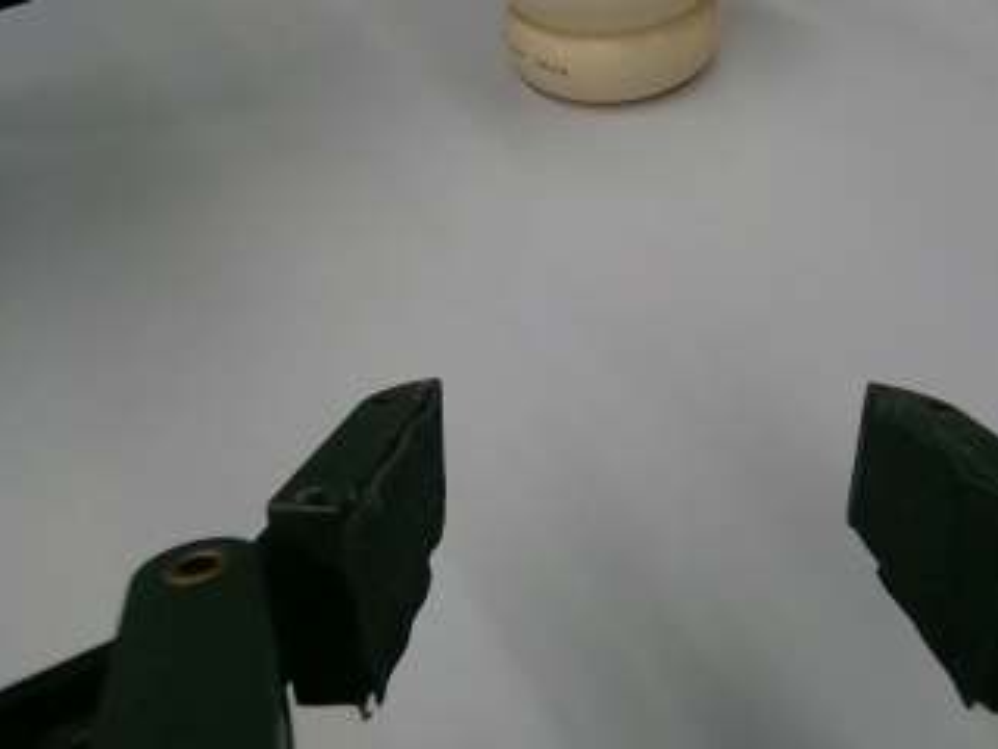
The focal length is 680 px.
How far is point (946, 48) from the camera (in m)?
0.313
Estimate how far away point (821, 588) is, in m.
0.175
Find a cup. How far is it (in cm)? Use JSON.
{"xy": [609, 48], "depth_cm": 28.7}
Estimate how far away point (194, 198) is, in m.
0.300
